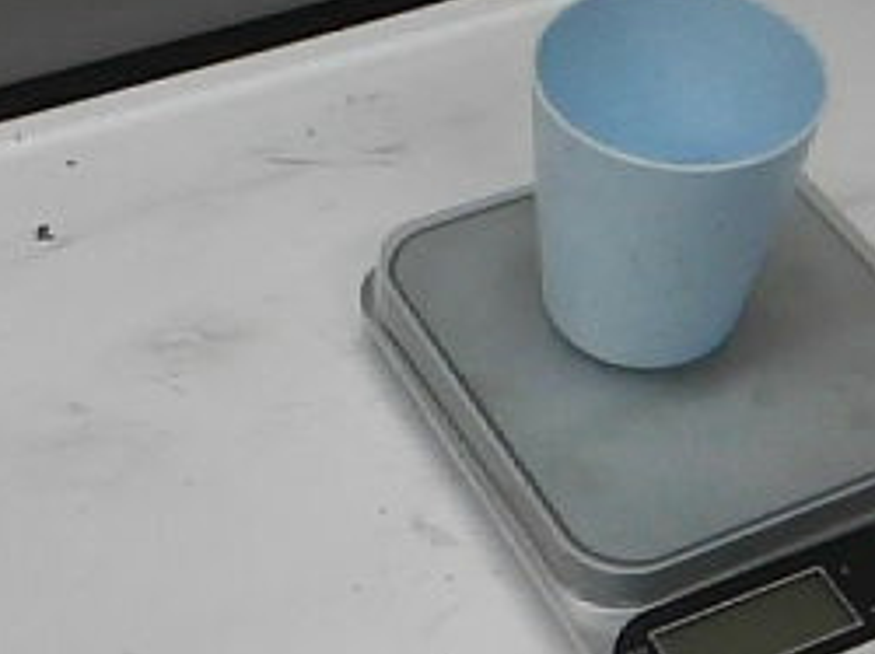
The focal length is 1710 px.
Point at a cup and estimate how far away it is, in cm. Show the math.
Location: (680, 92)
Endpoints: (537, 174), (799, 174)
Apparent span = 799 - 537 = 262 px
Actual span ≈ 6.6 cm
Depth = focal length × actual span / apparent span = 1710 × 6.6 / 262 = 43.1 cm
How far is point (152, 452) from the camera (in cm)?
50.7
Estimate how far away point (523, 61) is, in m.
0.63
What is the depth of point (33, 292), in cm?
54.8
